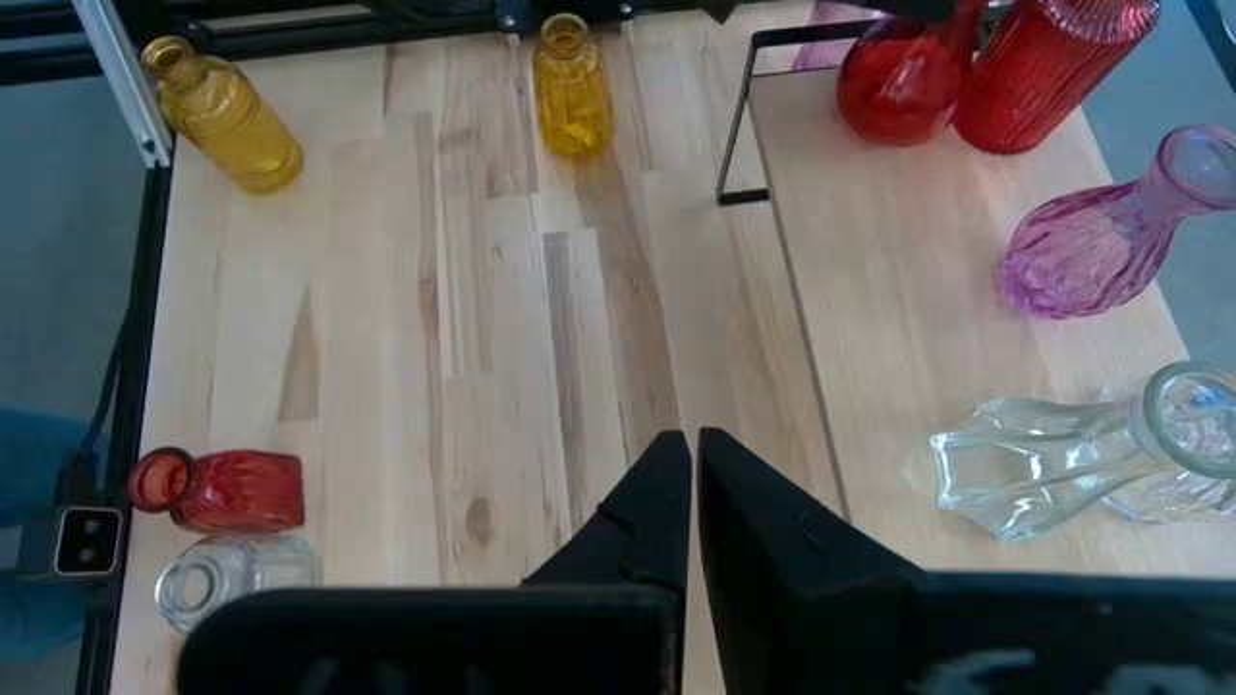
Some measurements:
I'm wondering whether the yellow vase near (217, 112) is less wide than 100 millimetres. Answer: Yep
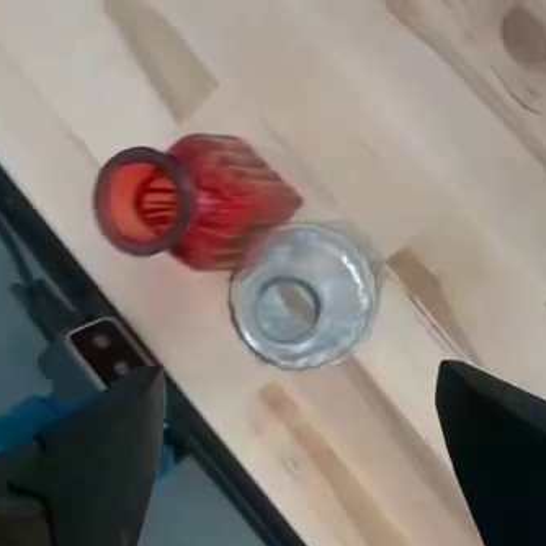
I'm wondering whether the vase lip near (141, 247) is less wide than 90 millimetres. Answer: Yep
